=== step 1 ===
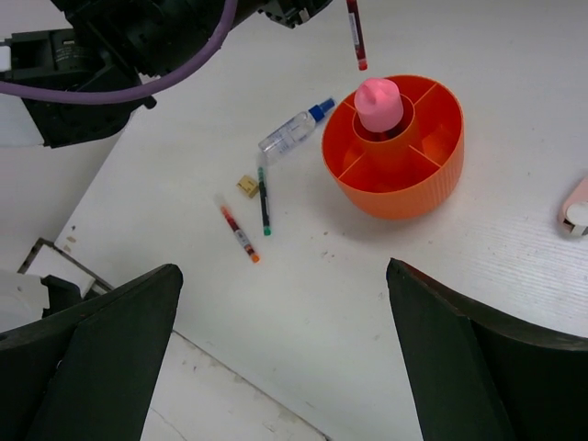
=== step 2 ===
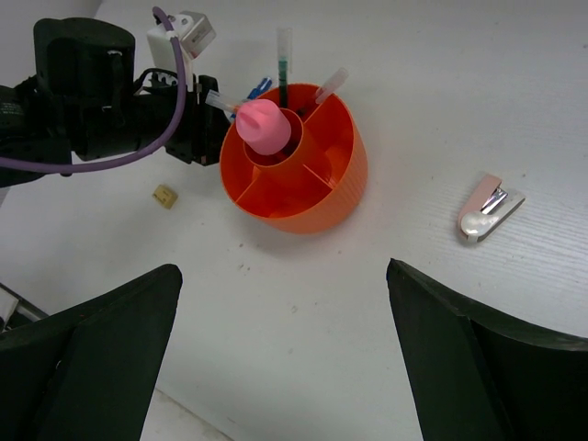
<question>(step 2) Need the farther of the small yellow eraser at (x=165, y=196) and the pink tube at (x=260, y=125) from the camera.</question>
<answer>The small yellow eraser</answer>
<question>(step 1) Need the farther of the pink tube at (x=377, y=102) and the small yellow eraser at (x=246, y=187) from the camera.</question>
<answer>The small yellow eraser</answer>
